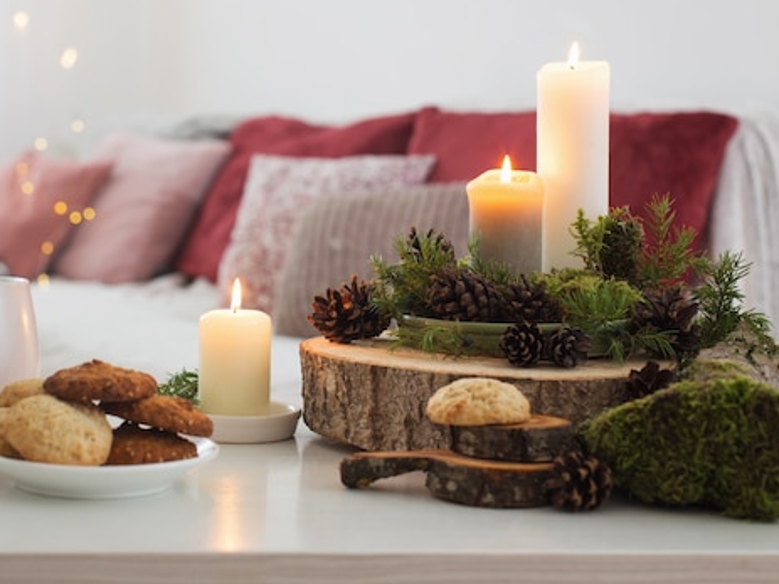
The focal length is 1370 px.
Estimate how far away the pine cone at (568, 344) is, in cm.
98.1
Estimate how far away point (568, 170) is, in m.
1.130
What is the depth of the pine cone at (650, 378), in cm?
93.6
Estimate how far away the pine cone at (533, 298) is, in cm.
102.9
